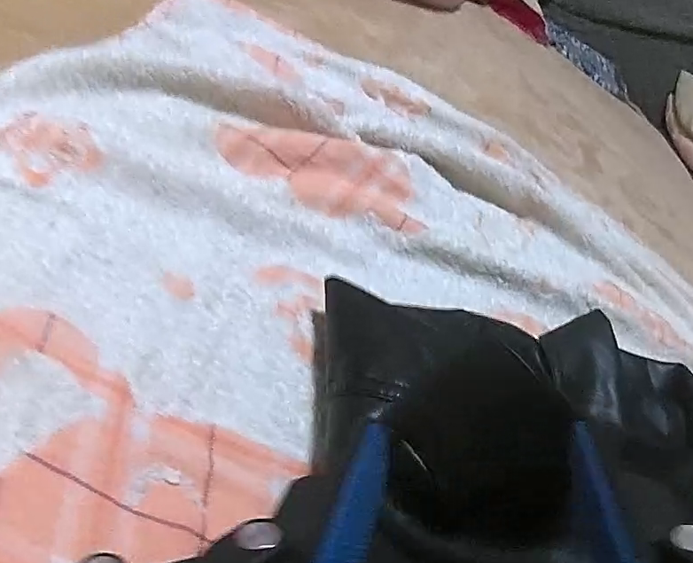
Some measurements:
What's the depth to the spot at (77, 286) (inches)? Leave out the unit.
7.9
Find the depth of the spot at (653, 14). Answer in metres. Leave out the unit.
1.499
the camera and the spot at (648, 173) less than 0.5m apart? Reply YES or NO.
NO
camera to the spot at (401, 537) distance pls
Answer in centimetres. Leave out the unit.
12.7
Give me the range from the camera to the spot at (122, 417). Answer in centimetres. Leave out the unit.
17.7
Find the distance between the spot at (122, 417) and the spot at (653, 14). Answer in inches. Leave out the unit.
77.6
